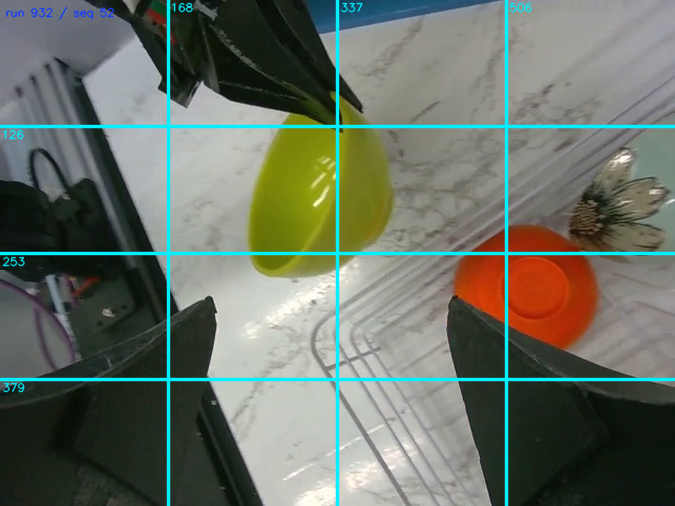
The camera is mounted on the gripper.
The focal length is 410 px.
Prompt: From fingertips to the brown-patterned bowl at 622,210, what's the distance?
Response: 22 cm

